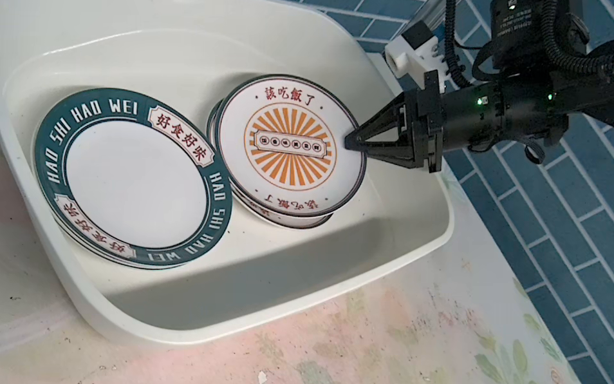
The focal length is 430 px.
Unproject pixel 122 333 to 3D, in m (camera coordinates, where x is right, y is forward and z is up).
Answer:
(-0.117, 0.251, -0.083)

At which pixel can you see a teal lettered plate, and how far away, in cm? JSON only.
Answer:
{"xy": [134, 186], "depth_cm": 38.2}

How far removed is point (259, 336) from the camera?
1.317ft

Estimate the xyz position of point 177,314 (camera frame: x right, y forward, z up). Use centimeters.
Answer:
(-11.4, 35.8, -10.0)

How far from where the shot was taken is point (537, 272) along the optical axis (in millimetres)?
807

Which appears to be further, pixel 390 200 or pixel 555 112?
pixel 390 200

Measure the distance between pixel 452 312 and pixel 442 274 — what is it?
0.053 meters

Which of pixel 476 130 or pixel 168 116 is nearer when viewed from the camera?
pixel 168 116

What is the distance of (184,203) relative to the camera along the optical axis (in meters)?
0.401

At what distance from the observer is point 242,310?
15.73 inches

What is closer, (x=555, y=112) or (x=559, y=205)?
(x=555, y=112)

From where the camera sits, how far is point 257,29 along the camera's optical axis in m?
0.555

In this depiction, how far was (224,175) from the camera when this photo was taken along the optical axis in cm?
43.7

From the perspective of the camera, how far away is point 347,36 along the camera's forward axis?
603 millimetres

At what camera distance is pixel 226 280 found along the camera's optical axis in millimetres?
408

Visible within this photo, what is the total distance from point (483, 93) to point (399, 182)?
142 mm

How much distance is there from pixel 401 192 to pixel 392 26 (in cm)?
37.6

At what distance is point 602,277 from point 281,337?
57.7 centimetres
